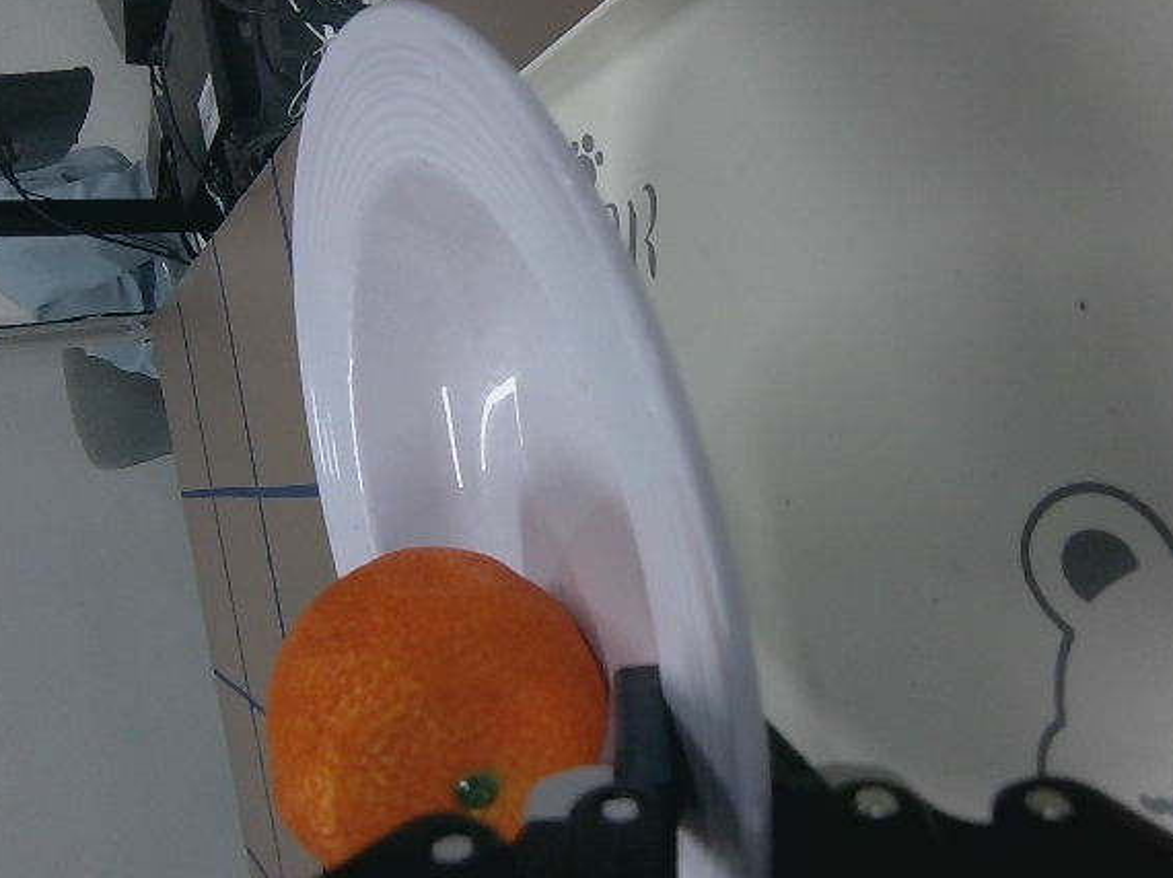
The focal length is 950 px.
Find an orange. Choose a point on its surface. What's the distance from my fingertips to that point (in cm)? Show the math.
Where the fingertips would meet: pixel (687, 735), depth ~ 16.0 cm
Orange: pixel (439, 683), depth ~ 17.6 cm
Forward = object depth - fingertip depth = 17.6 - 16.0 = 1.6 cm
Right of the fingertips ~ -4.5 cm
Down from the fingertips ~ -0.4 cm
Distance = sqrt(forward**2 + right**2 + down**2) = sqrt(1.6**2 + (-4.5)**2 + (-0.4)**2) = 4.8 cm
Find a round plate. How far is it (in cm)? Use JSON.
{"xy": [494, 404], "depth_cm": 23.4}
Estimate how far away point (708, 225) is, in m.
0.283
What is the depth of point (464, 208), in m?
0.194
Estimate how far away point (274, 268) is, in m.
0.689
